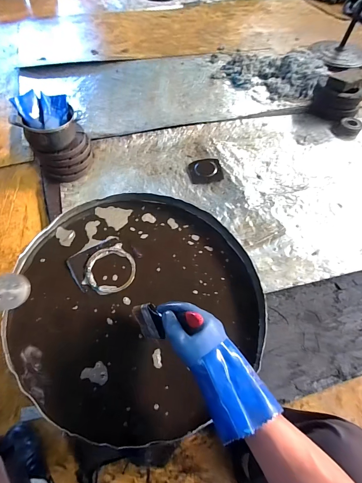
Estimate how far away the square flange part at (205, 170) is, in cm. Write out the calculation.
Endpoints: (186, 171), (222, 171)
Real size ≈ 18.2 cm
Size in the image = 222 - 186 = 36 px
Focal length ≈ 270 px
Distance from the camera = focal length × real size / size in the image = 270 × 18.2 / 36 = 136.5 cm
